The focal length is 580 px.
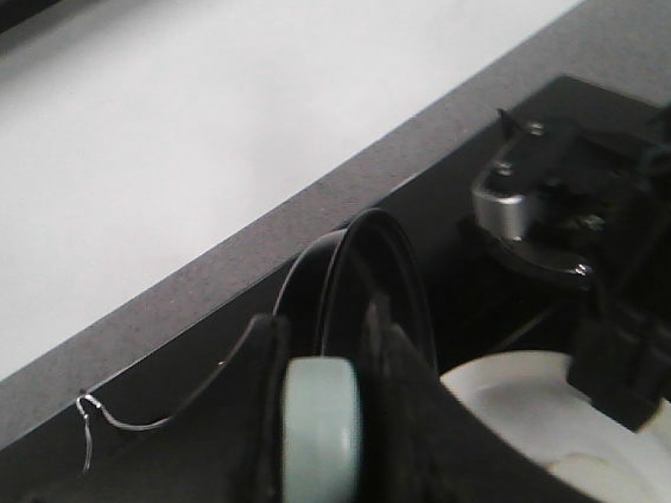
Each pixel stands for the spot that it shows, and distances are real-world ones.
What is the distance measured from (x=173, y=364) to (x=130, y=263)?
13.7 centimetres

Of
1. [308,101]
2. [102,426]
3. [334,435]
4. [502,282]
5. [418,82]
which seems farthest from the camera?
[418,82]

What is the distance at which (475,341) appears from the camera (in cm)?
45.4

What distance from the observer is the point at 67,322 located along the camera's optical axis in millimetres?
636

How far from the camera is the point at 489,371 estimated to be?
37.1 cm

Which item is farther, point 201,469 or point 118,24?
point 118,24

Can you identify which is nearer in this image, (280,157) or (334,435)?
(334,435)

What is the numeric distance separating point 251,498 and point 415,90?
0.685m

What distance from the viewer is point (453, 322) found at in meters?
0.473

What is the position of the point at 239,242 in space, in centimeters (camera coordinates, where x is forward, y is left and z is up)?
(66.6, 11.0, 1.0)

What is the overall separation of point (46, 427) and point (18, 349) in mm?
109

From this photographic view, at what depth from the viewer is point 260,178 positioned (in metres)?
0.659

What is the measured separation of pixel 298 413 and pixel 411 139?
2.051 ft

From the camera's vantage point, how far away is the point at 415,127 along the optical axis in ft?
2.312

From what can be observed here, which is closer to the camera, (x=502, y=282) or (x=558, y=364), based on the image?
(x=558, y=364)

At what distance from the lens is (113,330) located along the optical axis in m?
0.631

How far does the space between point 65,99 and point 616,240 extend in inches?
18.11

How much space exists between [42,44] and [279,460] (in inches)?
19.72

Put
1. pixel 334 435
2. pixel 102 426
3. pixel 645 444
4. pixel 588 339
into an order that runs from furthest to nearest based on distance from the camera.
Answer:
pixel 102 426 > pixel 645 444 > pixel 588 339 > pixel 334 435

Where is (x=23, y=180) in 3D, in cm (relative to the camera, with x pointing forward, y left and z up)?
(53.3, 28.5, 6.5)

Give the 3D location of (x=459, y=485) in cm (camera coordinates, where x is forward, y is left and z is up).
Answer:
(6.5, -1.3, -2.6)

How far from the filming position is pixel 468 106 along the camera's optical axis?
0.695 metres

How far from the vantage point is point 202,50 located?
548 millimetres
